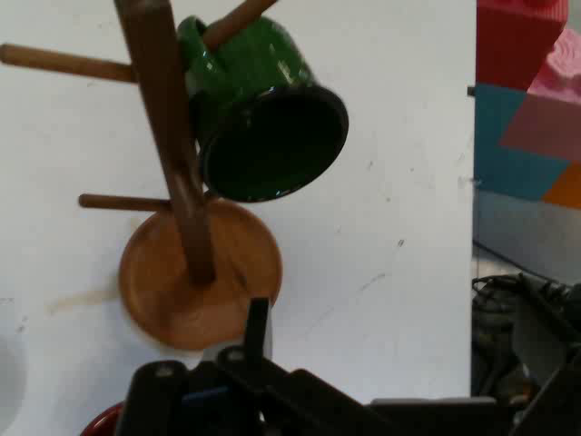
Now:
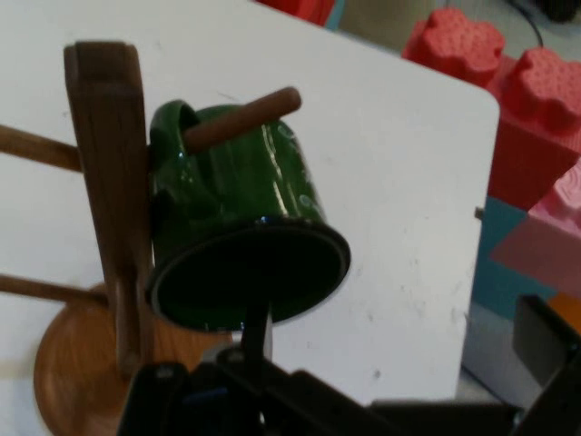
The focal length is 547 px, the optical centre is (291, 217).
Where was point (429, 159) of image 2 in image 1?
[417, 53]
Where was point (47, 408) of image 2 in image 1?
[138, 313]
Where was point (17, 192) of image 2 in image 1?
[66, 154]
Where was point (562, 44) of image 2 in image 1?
out of view
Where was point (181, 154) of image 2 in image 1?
[204, 52]
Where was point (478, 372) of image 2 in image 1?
[509, 254]
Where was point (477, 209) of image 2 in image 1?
[469, 88]
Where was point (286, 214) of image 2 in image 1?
[290, 83]
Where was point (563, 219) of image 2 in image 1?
[561, 90]
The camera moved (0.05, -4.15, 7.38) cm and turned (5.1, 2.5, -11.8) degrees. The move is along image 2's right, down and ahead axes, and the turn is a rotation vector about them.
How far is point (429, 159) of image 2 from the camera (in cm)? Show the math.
Match in image 1: (417, 53)
Lens distortion: small
Corrected for the turn = (417, 53) rotated by (-5.1, -2.5, 11.8) degrees = (415, 132)
Parallax in y = 132 - 159 = -27 px
Pixels from centre = 132 - 217 = -85 px
Depth = (focal length · move down - pixels from centre · move ahead) / parallax = (547 · (-4.15) - (-85) · 7.38) / (-27) = (-2270.05 - (-627.3)) / (-27) = -1642.75 / (-27) = 60.8 cm
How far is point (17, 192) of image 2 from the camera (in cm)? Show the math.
Match in image 1: (66, 154)
Lens distortion: small
Corrected for the turn = (66, 154) rotated by (-5.1, -2.5, 11.8) degrees = (53, 155)
Parallax in y = 155 - 192 = -37 px
Pixels from centre = 155 - 217 = -62 px
Depth = (focal length · move down - pixels from centre · move ahead) / parallax = (547 · (-4.15) - (-62) · 7.38) / (-37) = (-2270.05 - (-457.56)) / (-37) = -1812.49 / (-37) = 49.0 cm
